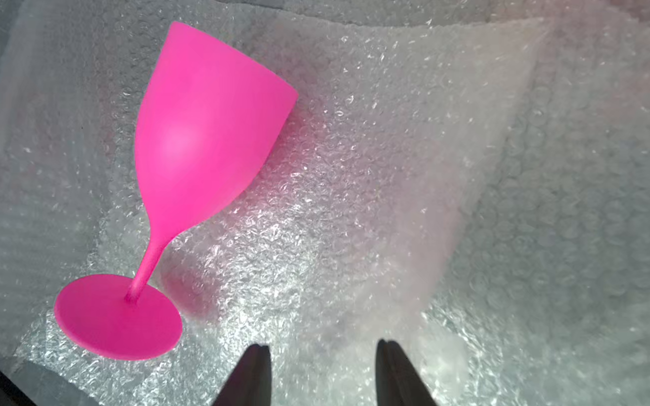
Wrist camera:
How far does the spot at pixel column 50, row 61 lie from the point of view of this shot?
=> About 33.5 centimeters
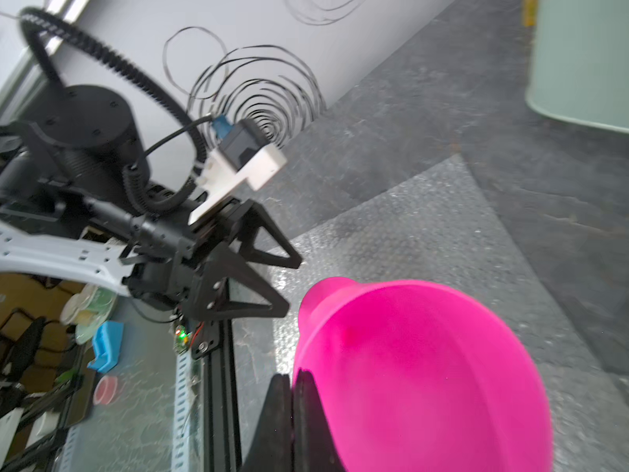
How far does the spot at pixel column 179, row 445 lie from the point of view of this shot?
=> About 38.8 centimeters
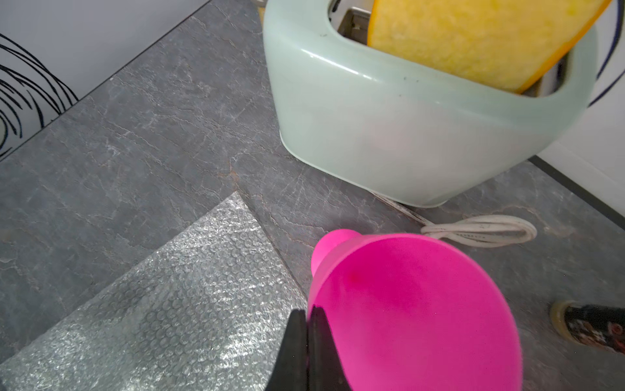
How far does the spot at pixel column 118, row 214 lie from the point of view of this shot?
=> About 28.9 centimeters
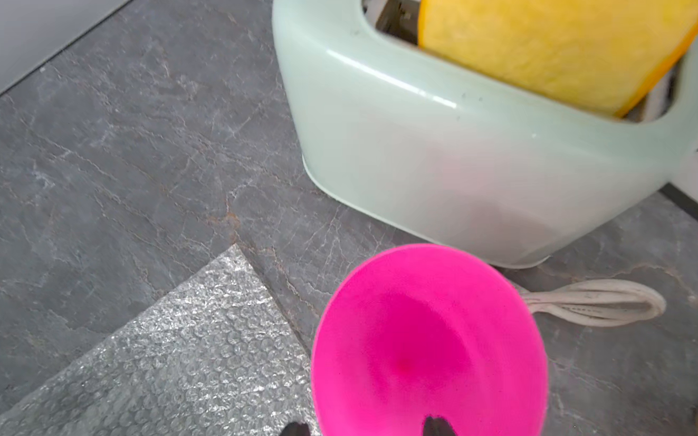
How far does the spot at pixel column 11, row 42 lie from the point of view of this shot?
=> About 41.1 centimeters
